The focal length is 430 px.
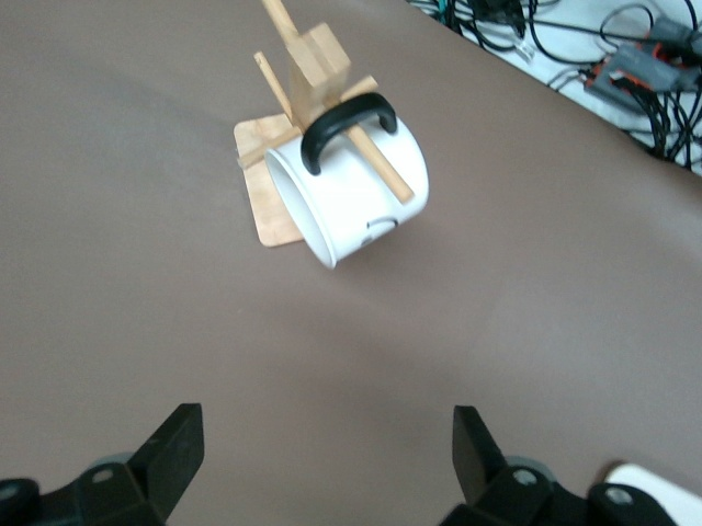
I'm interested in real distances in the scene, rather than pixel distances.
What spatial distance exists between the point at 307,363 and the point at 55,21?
0.528m

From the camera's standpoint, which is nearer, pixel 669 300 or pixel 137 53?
pixel 137 53

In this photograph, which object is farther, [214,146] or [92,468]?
[214,146]

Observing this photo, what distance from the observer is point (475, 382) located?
0.591 meters

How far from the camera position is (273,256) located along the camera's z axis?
0.555 meters

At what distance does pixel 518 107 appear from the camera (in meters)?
0.586

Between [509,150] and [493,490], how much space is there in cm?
56.0

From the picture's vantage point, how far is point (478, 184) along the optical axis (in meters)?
0.584

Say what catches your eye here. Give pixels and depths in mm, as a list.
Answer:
- cup (352, 187): 272 mm

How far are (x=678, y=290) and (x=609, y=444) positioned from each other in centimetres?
24.9

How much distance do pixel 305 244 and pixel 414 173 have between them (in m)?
0.301

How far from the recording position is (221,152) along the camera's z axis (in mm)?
544

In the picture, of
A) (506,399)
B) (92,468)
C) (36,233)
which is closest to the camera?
(92,468)

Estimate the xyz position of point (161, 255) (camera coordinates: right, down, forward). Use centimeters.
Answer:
(-24.5, -1.5, 53.9)

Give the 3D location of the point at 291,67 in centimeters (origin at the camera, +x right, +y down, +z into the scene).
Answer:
(-3.5, -11.1, 23.4)

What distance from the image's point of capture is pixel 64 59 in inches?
20.45

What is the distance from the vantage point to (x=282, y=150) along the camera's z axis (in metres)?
0.283

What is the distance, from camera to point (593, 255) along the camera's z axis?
607mm
